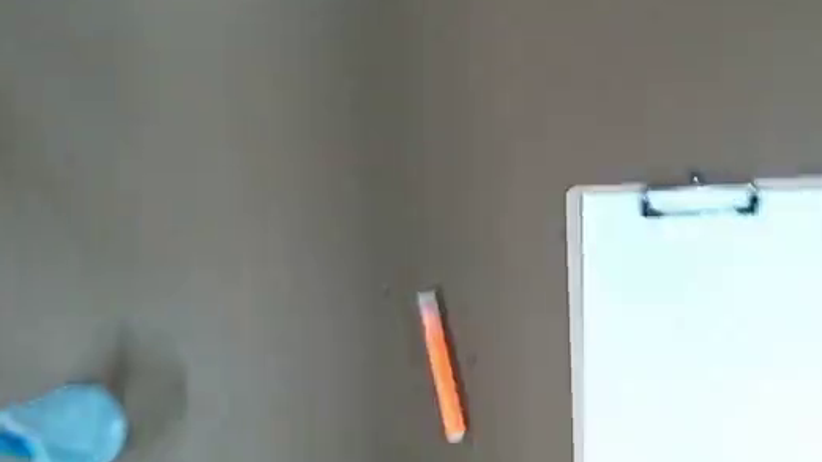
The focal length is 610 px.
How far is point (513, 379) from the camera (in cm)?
53.2
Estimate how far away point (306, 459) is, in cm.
54.7
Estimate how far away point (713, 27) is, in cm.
49.9
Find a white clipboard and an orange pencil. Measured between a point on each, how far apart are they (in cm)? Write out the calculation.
White clipboard: at (704, 283), depth ≈ 51.5 cm
Orange pencil: at (437, 346), depth ≈ 53.0 cm
Difference in the image plane ≈ 23.3 cm
Depth difference = 53.0 - 51.5 = 1.5 cm
Total distance = √(difference in the image plane² + depth difference²) = √(23.3² + 1.5²) = 23.3 cm
